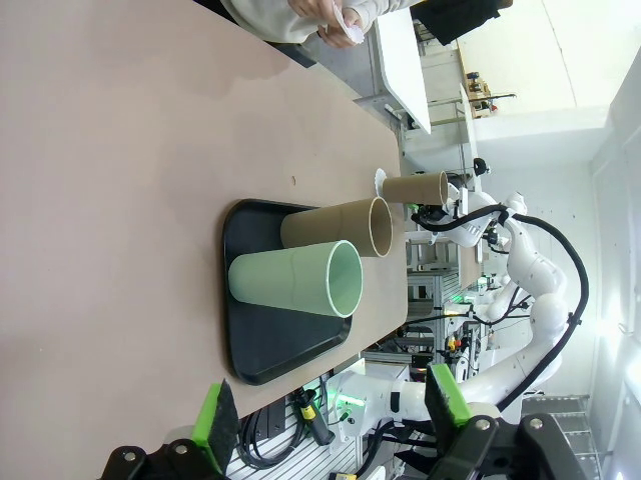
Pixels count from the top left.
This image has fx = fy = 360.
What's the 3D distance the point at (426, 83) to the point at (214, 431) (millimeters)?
4800 mm
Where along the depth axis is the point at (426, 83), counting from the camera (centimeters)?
419.1 cm
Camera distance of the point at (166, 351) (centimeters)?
37.5 cm
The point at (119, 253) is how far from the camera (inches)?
13.2 in
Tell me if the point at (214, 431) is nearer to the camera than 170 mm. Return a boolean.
true
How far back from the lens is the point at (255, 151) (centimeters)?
52.7 cm
